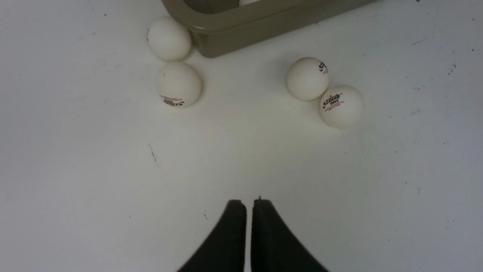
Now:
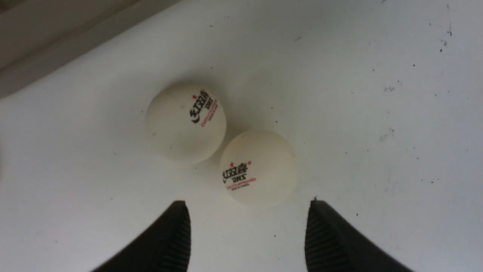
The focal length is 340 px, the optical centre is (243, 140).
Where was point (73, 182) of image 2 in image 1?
[241, 104]
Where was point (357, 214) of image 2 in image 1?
[395, 151]
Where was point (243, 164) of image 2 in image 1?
[338, 94]
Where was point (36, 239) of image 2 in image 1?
[221, 127]
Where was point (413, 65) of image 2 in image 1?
[431, 79]
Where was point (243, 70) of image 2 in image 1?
[333, 66]
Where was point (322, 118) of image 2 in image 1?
[376, 96]
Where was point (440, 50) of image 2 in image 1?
[448, 73]
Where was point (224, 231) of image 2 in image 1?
[317, 144]
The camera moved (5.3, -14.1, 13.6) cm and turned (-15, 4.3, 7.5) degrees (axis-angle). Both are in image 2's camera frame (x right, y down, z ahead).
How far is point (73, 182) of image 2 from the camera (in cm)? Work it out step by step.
In image 1: (241, 104)
Lens distortion: small
Without the rotation = (241, 104) rotated by (15, -4.3, -7.5) degrees = (203, 11)
Disparity in y = 11 − 182 = -171 px
Pixels from centre = 11 − 140 = -129 px
Depth = (focal length × move down − pixels from centre × move ahead) ÷ disparity = (340 × (-14.1) − (-129) × 13.6) ÷ (-171) = (-4794 − (-1754.4)) ÷ (-171) = -3039.6 ÷ (-171) = 17.8 cm
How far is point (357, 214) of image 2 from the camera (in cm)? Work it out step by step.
In image 1: (395, 151)
Lens distortion: small
Without the rotation = (395, 151) rotated by (15, -4.3, -7.5) degrees = (364, 43)
Disparity in y = 43 − 214 = -171 px
Pixels from centre = 43 − 140 = -97 px
Depth = (focal length × move down − pixels from centre × move ahead) ÷ disparity = (340 × (-14.1) − (-97) × 13.6) ÷ (-171) = (-4794 − (-1319.2)) ÷ (-171) = -3474.8 ÷ (-171) = 20.3 cm
